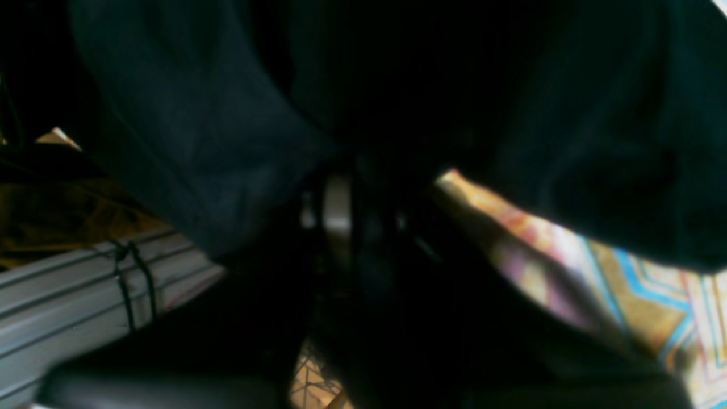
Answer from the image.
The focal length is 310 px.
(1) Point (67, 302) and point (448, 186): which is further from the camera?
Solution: point (67, 302)
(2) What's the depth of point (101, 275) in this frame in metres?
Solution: 0.216
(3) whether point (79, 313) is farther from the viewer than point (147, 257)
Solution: No
